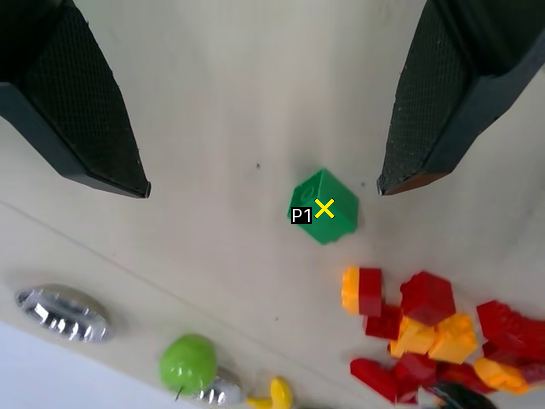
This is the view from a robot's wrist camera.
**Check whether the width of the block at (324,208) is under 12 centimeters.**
yes

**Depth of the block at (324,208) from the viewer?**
22.4 centimeters

